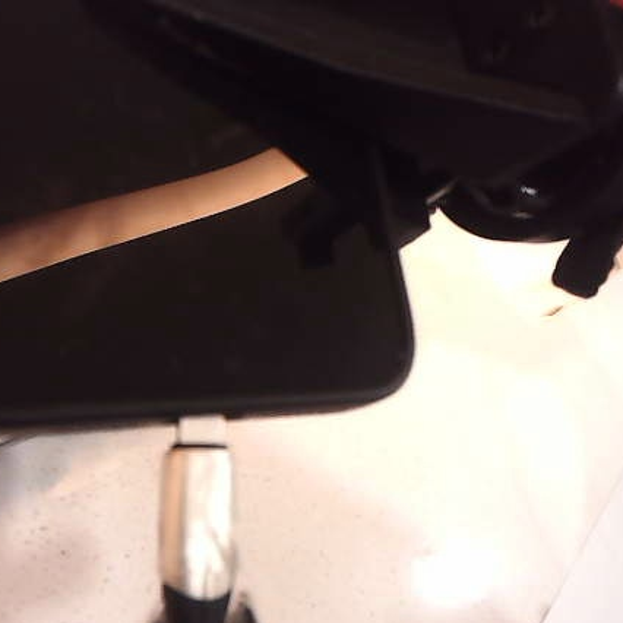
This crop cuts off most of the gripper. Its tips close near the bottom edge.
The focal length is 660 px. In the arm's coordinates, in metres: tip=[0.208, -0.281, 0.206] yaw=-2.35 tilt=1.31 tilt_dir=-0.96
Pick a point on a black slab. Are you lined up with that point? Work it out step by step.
Black slab: pixel (142, 220)
Going straight down, the gripper lands: below the image
Error right in the image ≈ -0.030 m
Error up in the image ≈ 0.042 m
Image right, in the arm's axes = (cos(yaw), sin(yaw)) = (cos(-2.35), sin(-2.35)) = (-0.703, -0.711)
Image up, in the arm's axes = (-sin(yaw), cos(yaw)) = (0.711, -0.703)
Move = error right * image right + error up * image up = -0.030 * (-0.703, -0.711) + 0.042 * (0.711, -0.703) = (0.051, -0.008) m
New position = tip + move = (0.208, -0.281) + (0.051, -0.008) = (0.259, -0.289) m
Distance to move = sqrt(0.051^2 + (-0.008)^2) = 0.052 m
Lined up (within 0.02 m)? 0.052 >= 0.02, so no
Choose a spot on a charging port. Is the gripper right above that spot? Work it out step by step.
Charging port: pixel (202, 429)
Going straight down, the gripper lands: below the image
Error right in the image ≈ -0.013 m
Error up in the image ≈ 0.018 m
Image right, in the arm's axes = (cos(yaw), sin(yaw)) = (cos(-2.35), sin(-2.35)) = (-0.703, -0.711)
Image up, in the arm's axes = (-sin(yaw), cos(yaw)) = (0.711, -0.703)
Move = error right * image right + error up * image up = -0.013 * (-0.703, -0.711) + 0.018 * (0.711, -0.703) = (0.022, -0.003) m
New position = tip + move = (0.208, -0.281) + (0.022, -0.003) = (0.230, -0.284) m
Distance to move = sqrt(0.022^2 + (-0.003)^2) = 0.022 m
Lined up (within 0.02 m)? 0.022 >= 0.02, so no
